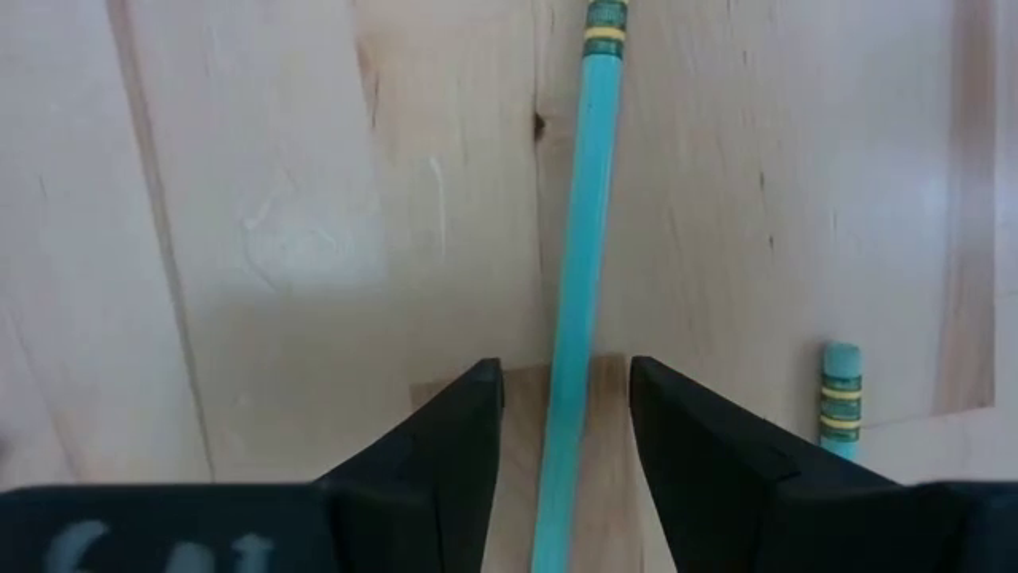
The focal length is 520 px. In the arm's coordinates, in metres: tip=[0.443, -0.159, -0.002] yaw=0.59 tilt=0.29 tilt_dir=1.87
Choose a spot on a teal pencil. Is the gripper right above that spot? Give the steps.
Teal pencil: at (581, 239)
Going straight down, the gripper lands at: (561, 381)
Error right in the image ~ 0.001 m
Error up in the image ~ 0.029 m
Image right, in the arm's axes = (cos(yaw), sin(yaw)) = (cos(0.59), sin(0.59)) = (0.831, 0.556)
Image up, in the arm's axes = (-sin(yaw), cos(yaw)) = (-0.556, 0.831)
Move = error right * image right + error up * image up = 0.001 * (0.831, 0.556) + 0.029 * (-0.556, 0.831) = (-0.015, 0.025) m
New position = tip + move = (0.443, -0.159) + (-0.015, 0.025) = (0.428, -0.134) m
Distance to move = sqrt((-0.015)**2 + 0.025**2) = 0.029 m
Lined up (within 0.02 m)? 0.029 >= 0.02, so no
